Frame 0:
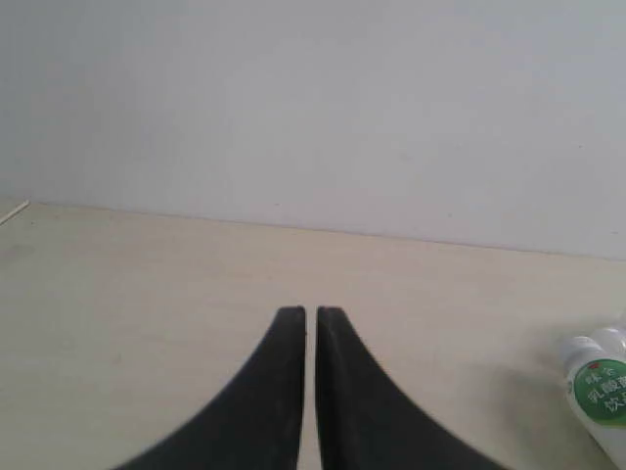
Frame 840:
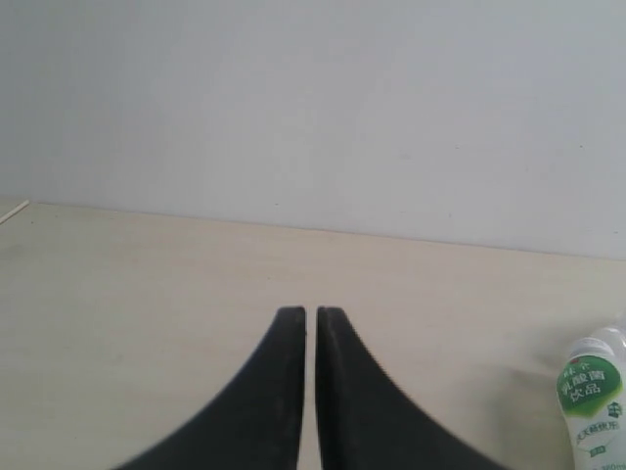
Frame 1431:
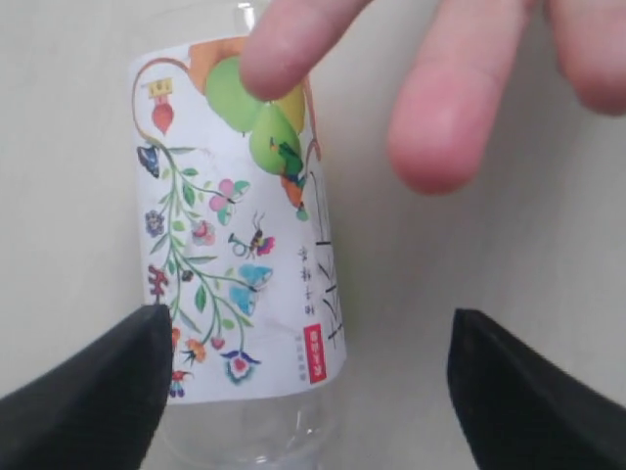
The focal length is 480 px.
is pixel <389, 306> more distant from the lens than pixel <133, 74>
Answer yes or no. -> Yes
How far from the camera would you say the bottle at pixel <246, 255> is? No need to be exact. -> Around 14cm
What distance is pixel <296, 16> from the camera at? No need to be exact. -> Around 11cm
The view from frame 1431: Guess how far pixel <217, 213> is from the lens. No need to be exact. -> Around 15cm
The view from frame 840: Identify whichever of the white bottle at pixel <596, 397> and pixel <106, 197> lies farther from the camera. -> Pixel <106, 197>
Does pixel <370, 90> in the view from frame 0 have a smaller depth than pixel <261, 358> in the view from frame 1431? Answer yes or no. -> No
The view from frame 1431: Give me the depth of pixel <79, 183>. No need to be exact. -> Around 23cm
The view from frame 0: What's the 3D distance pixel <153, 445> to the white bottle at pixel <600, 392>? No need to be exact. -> Around 33cm
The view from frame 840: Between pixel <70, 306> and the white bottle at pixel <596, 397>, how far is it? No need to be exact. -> Around 47cm
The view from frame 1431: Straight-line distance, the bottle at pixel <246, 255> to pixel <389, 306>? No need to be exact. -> Around 7cm
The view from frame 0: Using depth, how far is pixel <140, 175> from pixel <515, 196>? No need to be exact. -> Around 52cm
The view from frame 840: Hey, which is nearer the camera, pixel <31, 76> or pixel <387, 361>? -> Pixel <387, 361>
